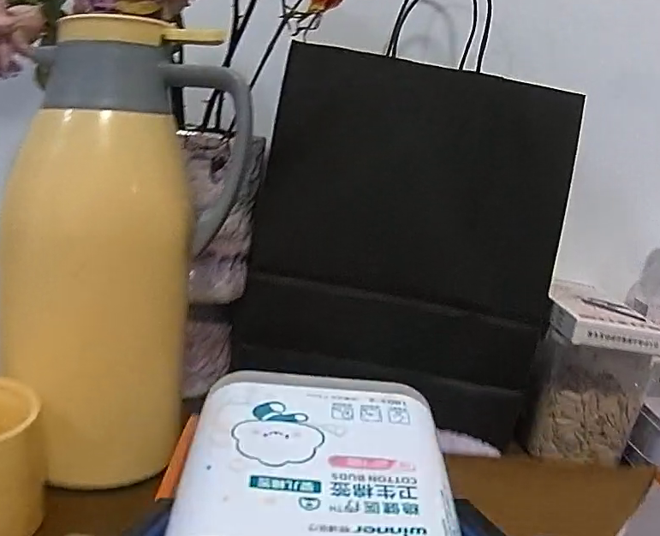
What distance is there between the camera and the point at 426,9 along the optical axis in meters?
0.594

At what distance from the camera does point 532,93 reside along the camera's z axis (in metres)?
0.493

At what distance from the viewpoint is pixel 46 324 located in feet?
1.215

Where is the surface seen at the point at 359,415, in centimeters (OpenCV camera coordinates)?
(0.7, 3.3, 14.2)

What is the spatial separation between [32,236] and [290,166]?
23.0cm

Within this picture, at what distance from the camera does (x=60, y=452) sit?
38.0 centimetres

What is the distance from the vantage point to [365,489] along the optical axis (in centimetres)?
12.0

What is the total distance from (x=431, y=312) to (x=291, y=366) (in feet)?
0.424

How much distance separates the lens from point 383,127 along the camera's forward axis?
517mm

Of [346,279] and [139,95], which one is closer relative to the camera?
[139,95]

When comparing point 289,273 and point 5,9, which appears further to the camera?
point 289,273

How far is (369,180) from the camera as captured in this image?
52.4cm

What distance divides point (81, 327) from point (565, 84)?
50.4 centimetres

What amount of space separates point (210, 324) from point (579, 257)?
0.379m

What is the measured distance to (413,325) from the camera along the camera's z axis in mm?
537

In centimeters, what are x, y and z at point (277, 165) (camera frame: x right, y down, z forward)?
(-4.3, -8.6, 52.5)

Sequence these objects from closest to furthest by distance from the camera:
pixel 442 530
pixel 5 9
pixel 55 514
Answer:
pixel 442 530, pixel 55 514, pixel 5 9

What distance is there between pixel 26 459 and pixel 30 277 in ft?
0.371

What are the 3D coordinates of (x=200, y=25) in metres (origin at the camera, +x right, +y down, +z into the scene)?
(-0.125, -0.245, 0.594)

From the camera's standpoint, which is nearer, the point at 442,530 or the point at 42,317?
the point at 442,530

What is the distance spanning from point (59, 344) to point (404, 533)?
0.320m

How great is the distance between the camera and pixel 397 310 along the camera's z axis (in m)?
0.537

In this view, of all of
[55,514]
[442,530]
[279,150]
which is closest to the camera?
[442,530]
